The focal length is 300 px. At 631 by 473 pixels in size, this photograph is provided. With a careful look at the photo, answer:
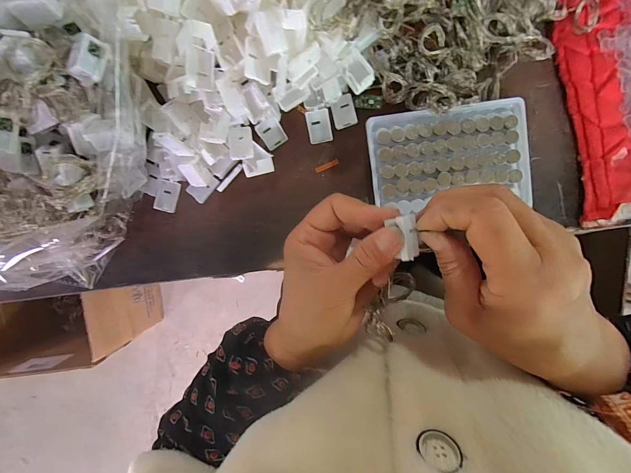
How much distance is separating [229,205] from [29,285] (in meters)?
0.149

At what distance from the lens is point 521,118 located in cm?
25.4

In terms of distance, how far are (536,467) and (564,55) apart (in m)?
0.304

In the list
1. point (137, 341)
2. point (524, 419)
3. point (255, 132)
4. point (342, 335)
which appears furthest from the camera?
point (137, 341)

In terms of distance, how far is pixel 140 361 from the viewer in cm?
102.6

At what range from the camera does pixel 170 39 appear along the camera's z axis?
20.9cm

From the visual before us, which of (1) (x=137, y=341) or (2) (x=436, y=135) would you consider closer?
(2) (x=436, y=135)

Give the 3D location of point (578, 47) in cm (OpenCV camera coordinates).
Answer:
(21.8, -15.8, 25.5)

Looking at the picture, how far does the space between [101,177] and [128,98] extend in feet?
0.214

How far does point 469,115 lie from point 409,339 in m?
0.196

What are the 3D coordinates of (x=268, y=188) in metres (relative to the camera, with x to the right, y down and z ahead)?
(-0.044, -0.044, 0.280)

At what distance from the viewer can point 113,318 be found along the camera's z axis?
79.0cm

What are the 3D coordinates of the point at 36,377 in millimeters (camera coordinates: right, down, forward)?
(-966, 489, 1035)

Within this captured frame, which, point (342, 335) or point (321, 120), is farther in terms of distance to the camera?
point (321, 120)

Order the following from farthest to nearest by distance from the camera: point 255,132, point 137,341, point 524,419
point 137,341
point 255,132
point 524,419

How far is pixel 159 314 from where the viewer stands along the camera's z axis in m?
1.003

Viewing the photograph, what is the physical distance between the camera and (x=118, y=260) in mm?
284

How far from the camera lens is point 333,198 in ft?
0.681

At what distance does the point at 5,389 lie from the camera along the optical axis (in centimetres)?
103.0

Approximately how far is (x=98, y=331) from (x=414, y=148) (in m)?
0.851

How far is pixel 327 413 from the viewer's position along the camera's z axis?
19.8 cm

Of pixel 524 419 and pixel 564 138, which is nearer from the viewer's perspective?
pixel 524 419

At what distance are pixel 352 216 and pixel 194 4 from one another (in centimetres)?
18.3
